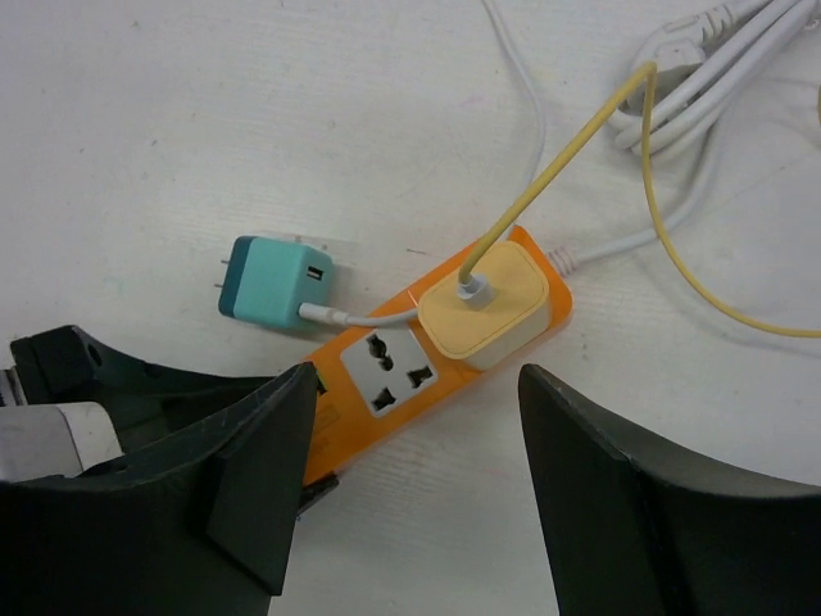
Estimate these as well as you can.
[request] From the camera's point of view, is the yellow plug @ column 475, row 336 or the teal plug @ column 275, row 275 farther away?
[reply] the teal plug
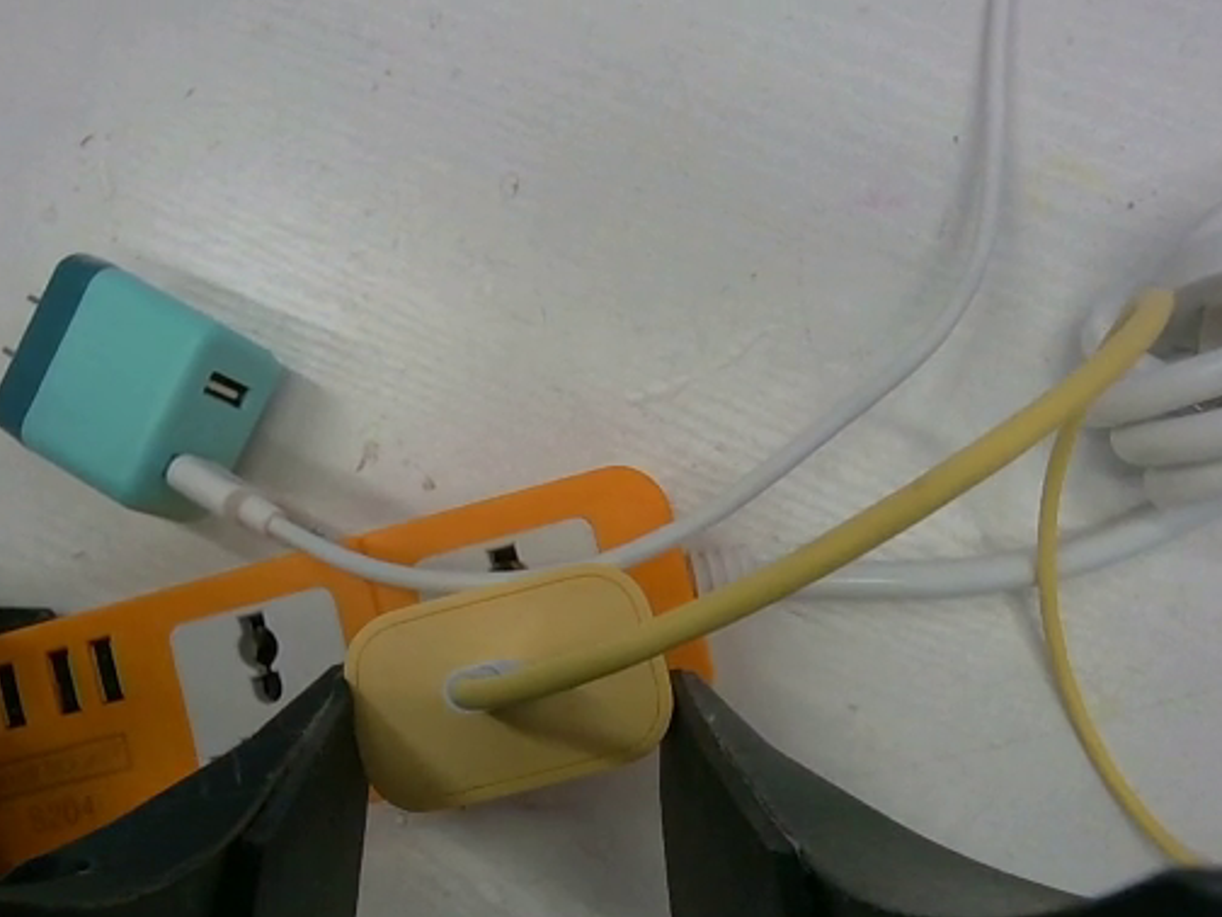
[request] From the camera's point of view, is the square yellow plug @ column 437, row 755 or the teal plug @ column 124, row 379 farther away?
[reply] the teal plug
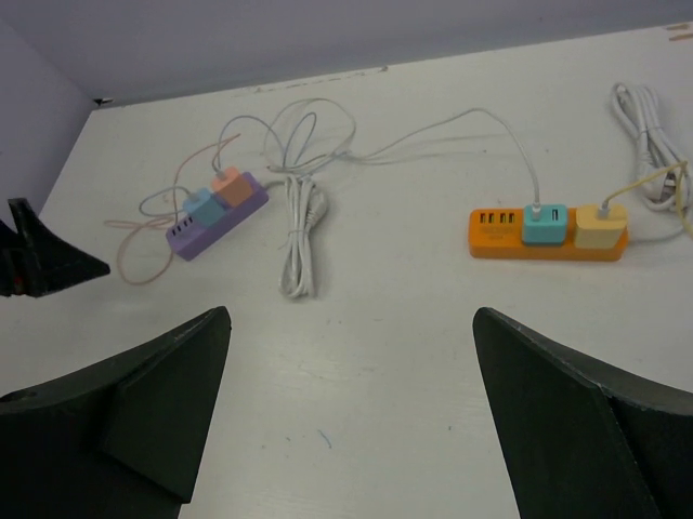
[request] From the camera's point of view, is the light blue plug @ column 545, row 231 or the purple power strip farther away?
[reply] the purple power strip
